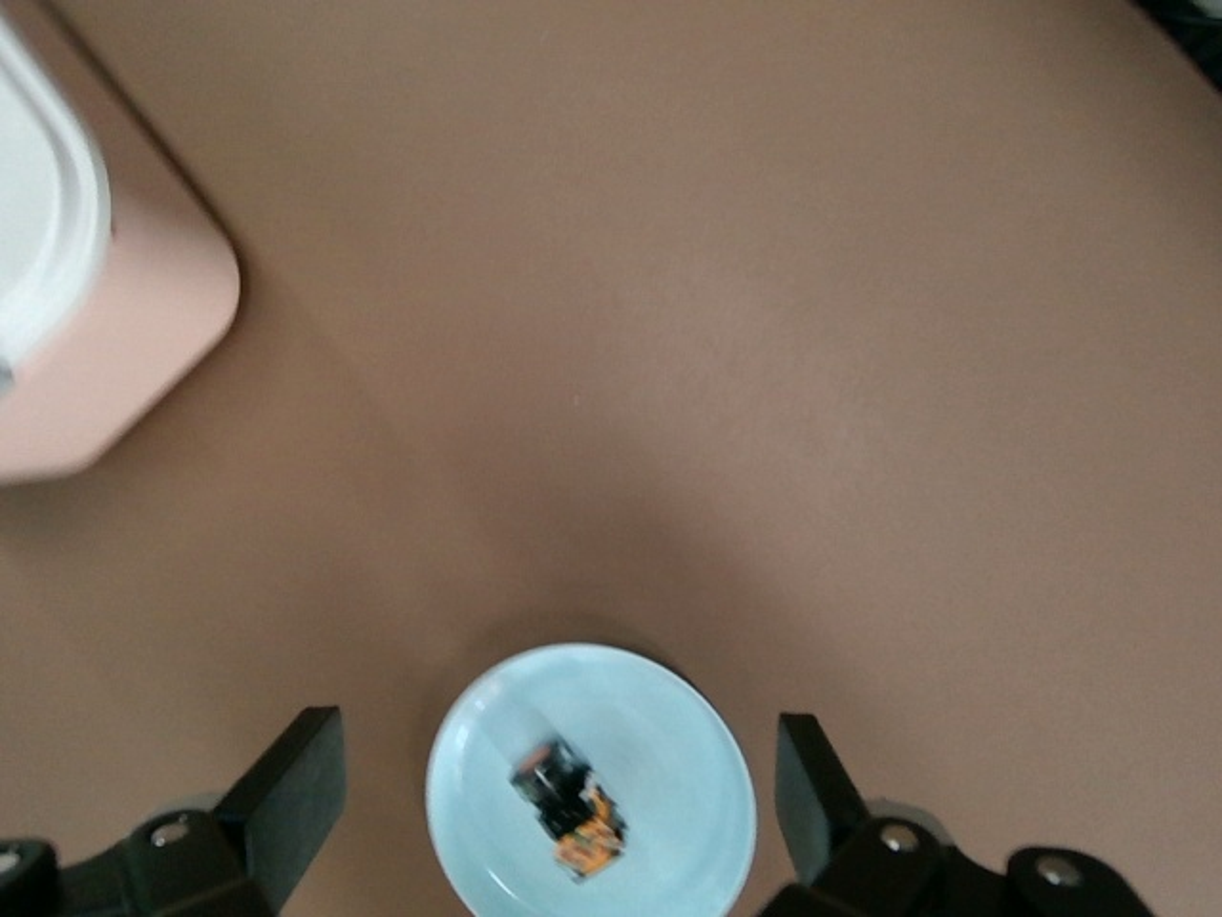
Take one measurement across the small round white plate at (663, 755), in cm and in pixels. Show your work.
Physical size ≈ 18.3 cm
Opposite edges: (426, 780), (749, 780)
Size in the image = 749 − 426 = 323 px
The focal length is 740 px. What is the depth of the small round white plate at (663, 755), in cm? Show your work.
Depth = focal length × physical size ÷ size in the image = 740 × 18.3 ÷ 323 = 41.9 cm
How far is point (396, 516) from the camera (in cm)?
43.9
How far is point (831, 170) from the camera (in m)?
0.401
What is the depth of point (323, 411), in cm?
44.4
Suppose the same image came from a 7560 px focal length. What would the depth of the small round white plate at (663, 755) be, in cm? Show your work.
Depth = focal length × physical size ÷ size in the image = 7560 × 18.3 ÷ 323 = 428.3 cm
